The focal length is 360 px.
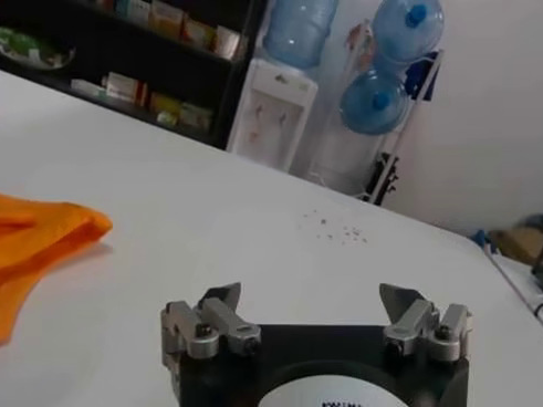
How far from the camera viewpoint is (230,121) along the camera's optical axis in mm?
1715

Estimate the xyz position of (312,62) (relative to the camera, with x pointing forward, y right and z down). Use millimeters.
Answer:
(1553, 178, -607)

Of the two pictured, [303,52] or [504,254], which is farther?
[504,254]

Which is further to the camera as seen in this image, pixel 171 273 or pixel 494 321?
pixel 494 321

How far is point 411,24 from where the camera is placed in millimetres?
1288

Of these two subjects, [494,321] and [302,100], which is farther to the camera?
[302,100]

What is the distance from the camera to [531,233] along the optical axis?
1.944m

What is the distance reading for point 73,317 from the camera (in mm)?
280

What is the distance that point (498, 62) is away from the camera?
1.715m

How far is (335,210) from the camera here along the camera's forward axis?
0.621m

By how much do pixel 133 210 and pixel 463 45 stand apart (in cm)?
185.3

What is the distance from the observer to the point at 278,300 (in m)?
0.371

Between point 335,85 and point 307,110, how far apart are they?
39.1 centimetres

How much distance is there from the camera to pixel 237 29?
1760 millimetres

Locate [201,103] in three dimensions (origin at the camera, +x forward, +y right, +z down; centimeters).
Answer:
(190.8, -35.9, -51.9)

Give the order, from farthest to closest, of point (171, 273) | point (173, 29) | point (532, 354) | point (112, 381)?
point (173, 29)
point (532, 354)
point (171, 273)
point (112, 381)

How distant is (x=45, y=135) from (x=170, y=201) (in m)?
0.214

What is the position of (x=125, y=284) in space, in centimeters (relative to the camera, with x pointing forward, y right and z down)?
(32.5, -12.8, 7.1)

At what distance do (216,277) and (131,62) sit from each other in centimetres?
181.1

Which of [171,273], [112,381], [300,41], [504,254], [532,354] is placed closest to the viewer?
[112,381]

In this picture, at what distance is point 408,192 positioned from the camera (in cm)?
205.7

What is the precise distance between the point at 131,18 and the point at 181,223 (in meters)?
1.645

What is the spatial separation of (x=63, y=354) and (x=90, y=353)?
1.6 centimetres
